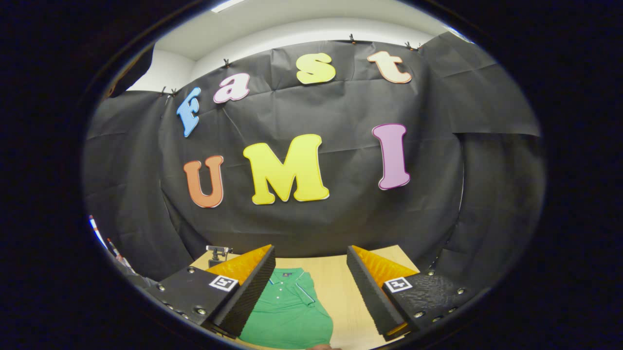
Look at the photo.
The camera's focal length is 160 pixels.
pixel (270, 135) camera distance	26 in
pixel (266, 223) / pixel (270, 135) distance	18 in
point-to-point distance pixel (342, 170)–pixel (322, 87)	19 in
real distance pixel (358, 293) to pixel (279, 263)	17 in
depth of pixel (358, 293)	16 in
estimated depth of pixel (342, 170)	25 in
